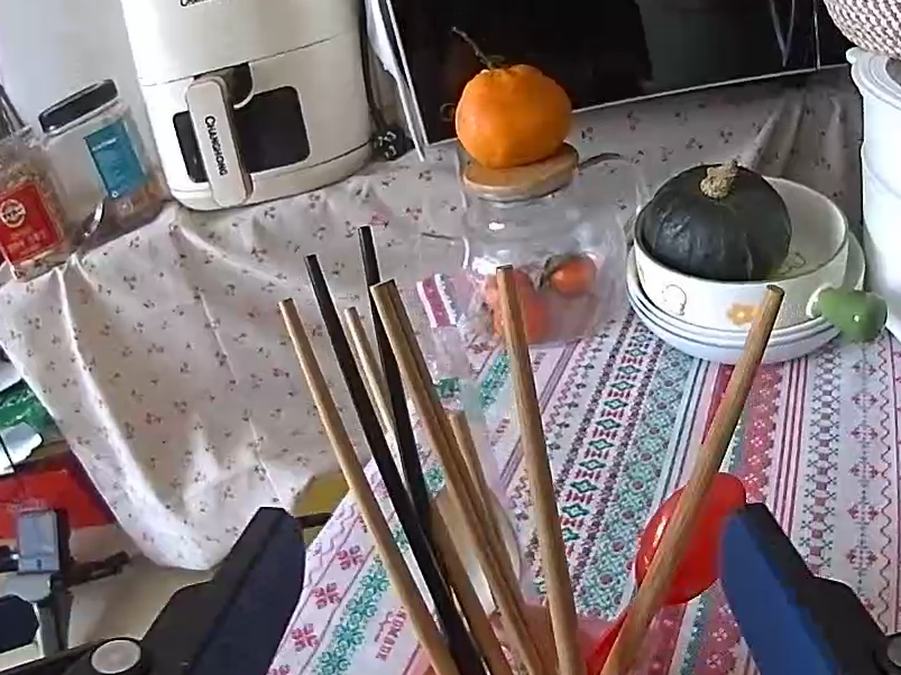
1. From the dark green squash near x=713, y=222 to the bowl near x=725, y=308: what is the 3D move in camera-relative left/right, up/down and forward/back? [inches]
0.2 inches right; 2.2 inches down; 0.4 inches back
2. Quick one: the dark green squash near x=713, y=222 narrower than 5.6 inches?
yes
